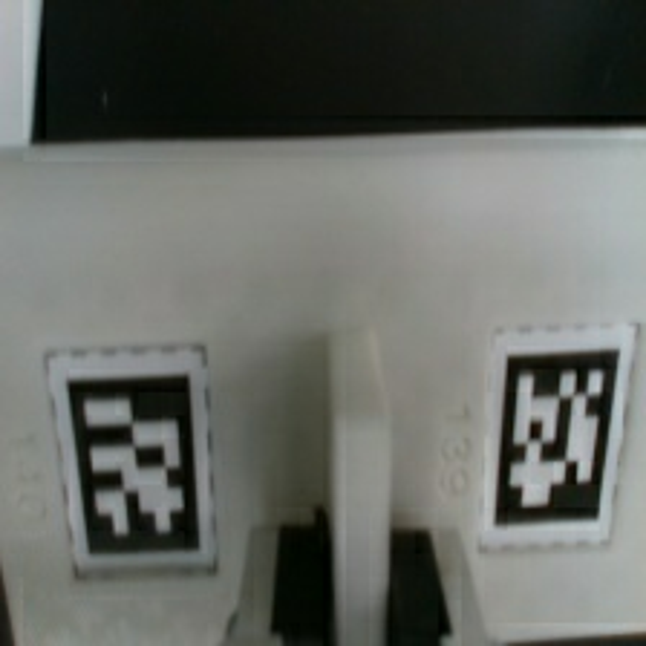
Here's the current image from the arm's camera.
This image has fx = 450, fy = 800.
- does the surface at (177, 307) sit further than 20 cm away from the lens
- No
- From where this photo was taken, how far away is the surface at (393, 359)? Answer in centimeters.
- 10.8 cm
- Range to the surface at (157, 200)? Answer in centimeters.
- 10.1 cm
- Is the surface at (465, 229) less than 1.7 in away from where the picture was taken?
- No
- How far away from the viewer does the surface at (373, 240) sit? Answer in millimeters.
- 104 mm
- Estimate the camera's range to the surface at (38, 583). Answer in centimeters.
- 11.5 cm
